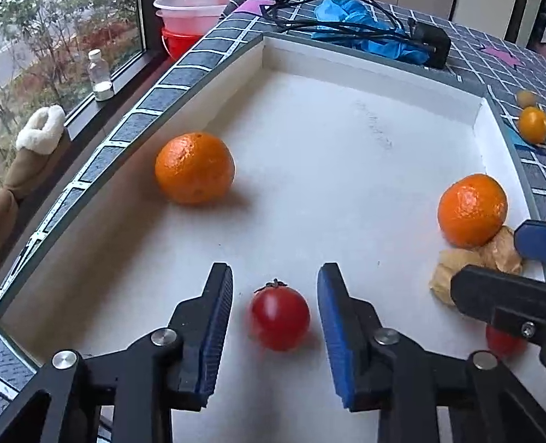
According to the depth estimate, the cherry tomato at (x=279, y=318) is 11.2cm from the camera.
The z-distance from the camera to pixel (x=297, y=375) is 11.8cm.
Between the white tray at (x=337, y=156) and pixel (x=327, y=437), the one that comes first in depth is pixel (x=327, y=437).
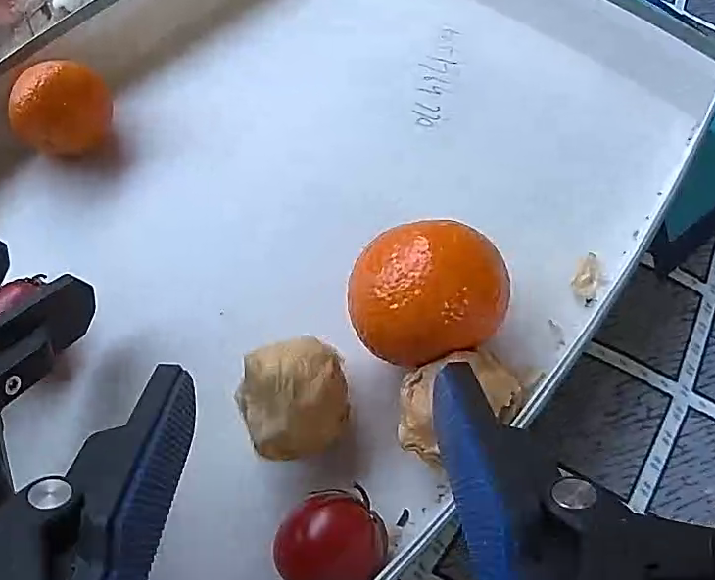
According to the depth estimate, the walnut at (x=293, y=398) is 13.4cm from the camera.
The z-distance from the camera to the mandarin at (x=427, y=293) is 13.5cm.
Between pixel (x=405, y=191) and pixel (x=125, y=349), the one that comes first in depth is pixel (x=125, y=349).
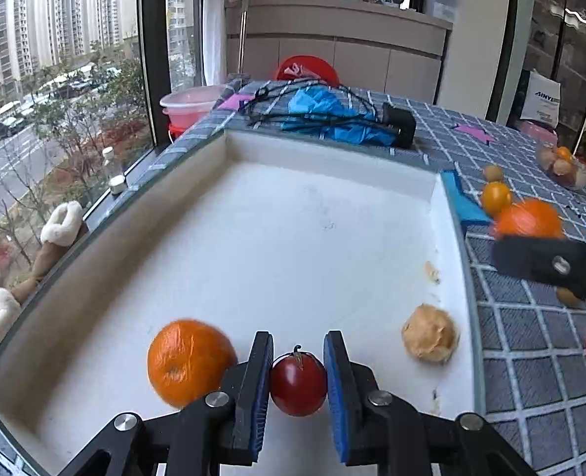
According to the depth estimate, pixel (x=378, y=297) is 16.8cm from the camera.
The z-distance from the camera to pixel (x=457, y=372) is 11.7cm.
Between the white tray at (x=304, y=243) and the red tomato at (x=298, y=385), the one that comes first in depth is the red tomato.
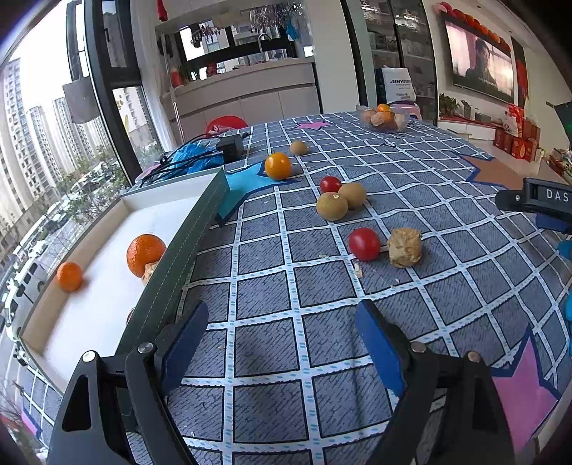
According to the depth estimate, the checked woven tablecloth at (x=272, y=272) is 15.9cm from the camera.
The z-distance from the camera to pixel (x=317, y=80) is 126.7cm.
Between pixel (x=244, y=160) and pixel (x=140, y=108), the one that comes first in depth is pixel (x=244, y=160).
